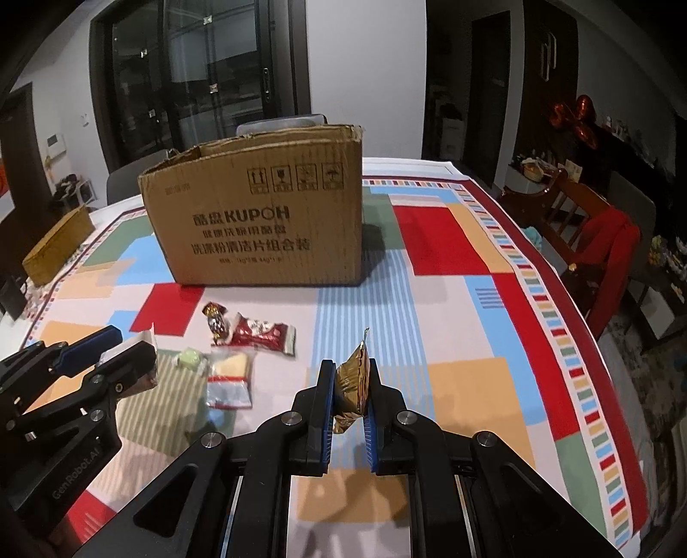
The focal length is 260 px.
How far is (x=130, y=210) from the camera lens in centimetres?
55.0

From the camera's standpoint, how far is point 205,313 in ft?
0.814

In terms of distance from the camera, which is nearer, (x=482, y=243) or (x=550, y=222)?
(x=482, y=243)

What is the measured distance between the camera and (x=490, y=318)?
24.3 centimetres

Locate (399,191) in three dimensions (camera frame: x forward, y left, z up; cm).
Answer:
(46.8, -9.7, 19.8)

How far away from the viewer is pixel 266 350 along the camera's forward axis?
226 millimetres

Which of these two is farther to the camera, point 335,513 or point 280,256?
point 280,256

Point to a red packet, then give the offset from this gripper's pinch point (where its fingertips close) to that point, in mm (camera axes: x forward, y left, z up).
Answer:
(262, 336), offset (88, 73, 2)

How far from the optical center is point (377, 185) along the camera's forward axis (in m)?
0.490

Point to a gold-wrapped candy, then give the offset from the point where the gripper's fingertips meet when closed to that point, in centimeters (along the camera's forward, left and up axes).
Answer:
[216, 322], offset (9.9, 12.5, 1.2)

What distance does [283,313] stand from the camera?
0.258 m

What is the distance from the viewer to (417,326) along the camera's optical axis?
0.241m

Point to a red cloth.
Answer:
(610, 241)

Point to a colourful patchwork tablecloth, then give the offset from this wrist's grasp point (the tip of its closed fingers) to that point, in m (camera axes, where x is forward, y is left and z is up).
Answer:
(451,309), offset (0.125, -0.104, 0.023)

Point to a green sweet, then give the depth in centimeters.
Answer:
(190,357), 20.8 centimeters

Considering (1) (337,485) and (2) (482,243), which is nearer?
(1) (337,485)

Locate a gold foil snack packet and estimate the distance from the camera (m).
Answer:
[352,386], 0.094 m

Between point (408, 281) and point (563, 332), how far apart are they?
194mm

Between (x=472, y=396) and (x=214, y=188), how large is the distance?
0.924ft

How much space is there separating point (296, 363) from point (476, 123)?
345.2 cm

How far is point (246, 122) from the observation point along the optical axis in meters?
1.210

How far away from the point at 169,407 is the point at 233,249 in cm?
16.5

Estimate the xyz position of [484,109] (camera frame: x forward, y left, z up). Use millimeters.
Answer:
(2125, -1539, 2085)
